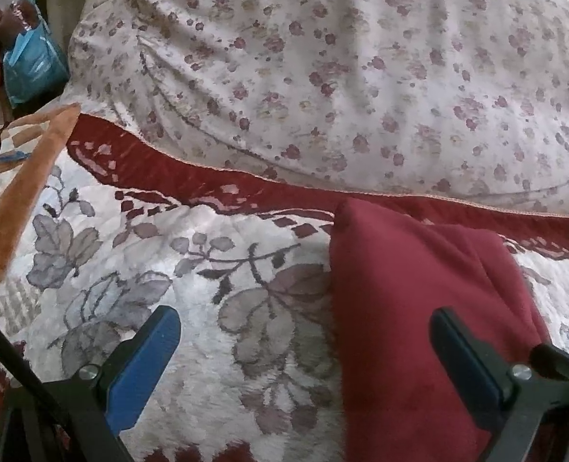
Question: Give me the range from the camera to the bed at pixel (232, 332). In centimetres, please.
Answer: Looks like 24 cm.

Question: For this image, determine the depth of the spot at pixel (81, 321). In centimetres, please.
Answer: I'd say 24 cm.

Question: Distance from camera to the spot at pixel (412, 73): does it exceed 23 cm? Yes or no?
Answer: Yes.

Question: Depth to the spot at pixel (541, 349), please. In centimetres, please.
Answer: The camera is 10 cm from the spot at pixel (541, 349).

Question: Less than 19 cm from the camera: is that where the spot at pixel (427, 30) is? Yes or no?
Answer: No.

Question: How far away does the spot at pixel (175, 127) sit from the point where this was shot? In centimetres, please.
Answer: I'd estimate 49 cm.

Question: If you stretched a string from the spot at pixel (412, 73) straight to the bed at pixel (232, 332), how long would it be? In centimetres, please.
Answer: About 47 cm, straight-line.

